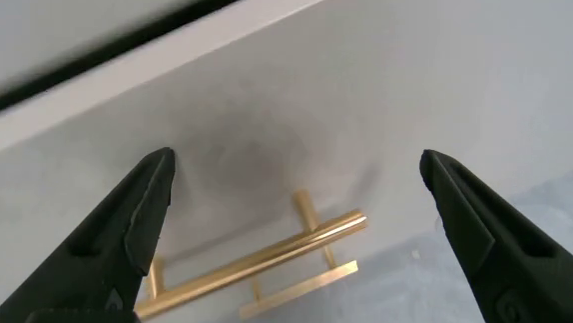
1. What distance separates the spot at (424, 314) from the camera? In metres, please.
0.562 metres
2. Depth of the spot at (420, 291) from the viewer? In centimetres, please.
58.1 centimetres
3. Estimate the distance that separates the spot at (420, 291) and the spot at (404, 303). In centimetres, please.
3.6 centimetres
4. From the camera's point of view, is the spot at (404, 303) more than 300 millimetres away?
yes
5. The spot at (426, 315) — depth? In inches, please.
22.1 inches
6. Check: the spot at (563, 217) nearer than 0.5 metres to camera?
no
